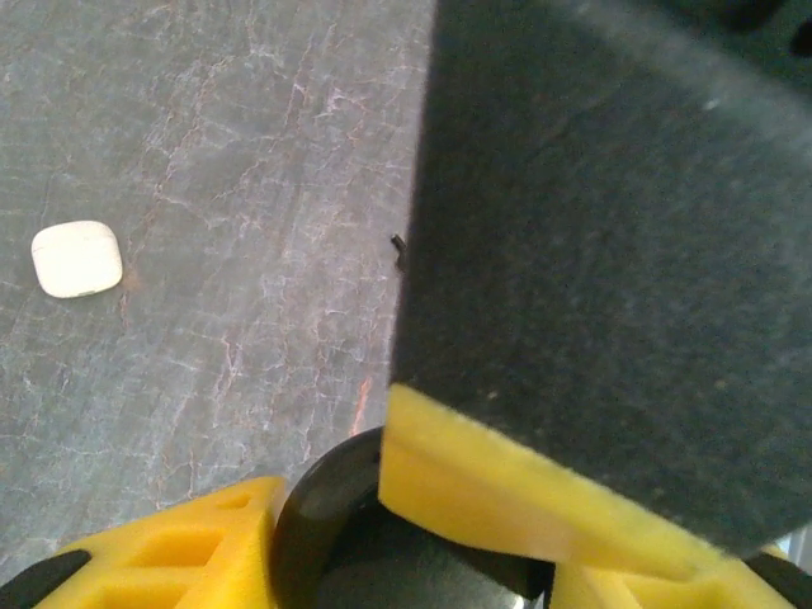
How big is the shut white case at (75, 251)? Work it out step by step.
Actual span ≈ 4.5 cm
Endpoints: (68, 223), (86, 294)
Span in pixels = √((86 - 68)² + (294 - 223)²) = 73 px
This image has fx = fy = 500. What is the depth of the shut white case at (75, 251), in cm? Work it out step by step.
Distance from the camera = focal length · actual span / span in pixels = 500 · 4.5 / 73 = 30.8 cm
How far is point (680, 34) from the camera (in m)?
0.031
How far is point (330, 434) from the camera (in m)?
0.322
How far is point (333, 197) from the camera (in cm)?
37.3
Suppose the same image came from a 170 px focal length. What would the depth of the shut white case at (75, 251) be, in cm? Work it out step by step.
Distance from the camera = focal length · actual span / span in pixels = 170 · 4.5 / 73 = 10.5 cm
